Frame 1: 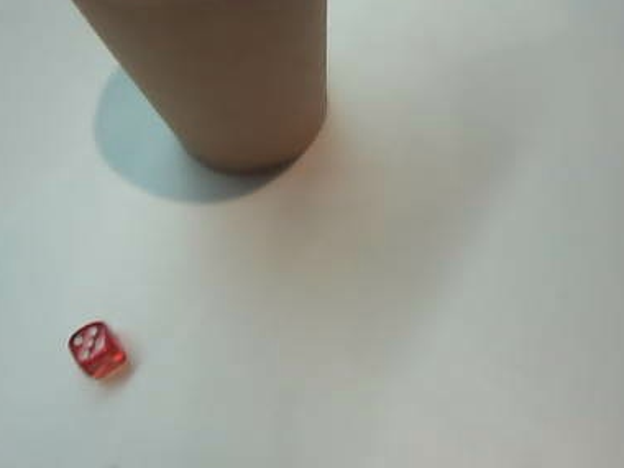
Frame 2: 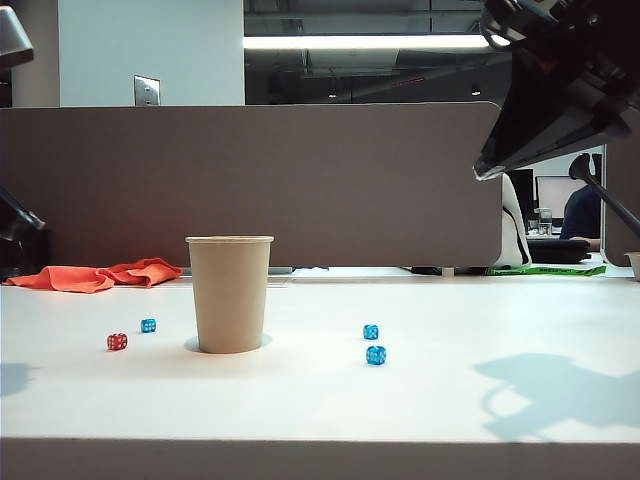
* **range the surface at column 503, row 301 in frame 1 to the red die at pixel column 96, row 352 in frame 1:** 11 cm
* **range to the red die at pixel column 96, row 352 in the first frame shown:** 21 cm
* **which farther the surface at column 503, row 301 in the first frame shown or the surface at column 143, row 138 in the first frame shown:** the surface at column 143, row 138 in the first frame shown
